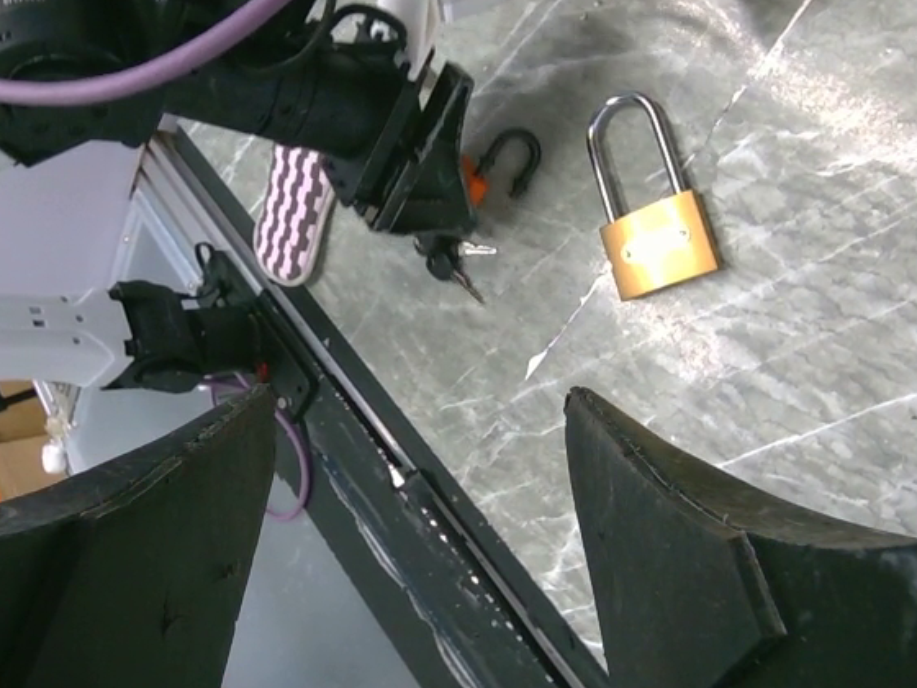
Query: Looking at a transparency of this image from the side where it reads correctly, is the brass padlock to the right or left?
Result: Right
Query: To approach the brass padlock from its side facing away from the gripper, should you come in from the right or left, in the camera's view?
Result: Right
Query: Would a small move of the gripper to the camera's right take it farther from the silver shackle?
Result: No
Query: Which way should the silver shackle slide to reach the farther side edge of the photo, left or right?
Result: Left
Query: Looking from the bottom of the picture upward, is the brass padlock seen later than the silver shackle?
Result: No
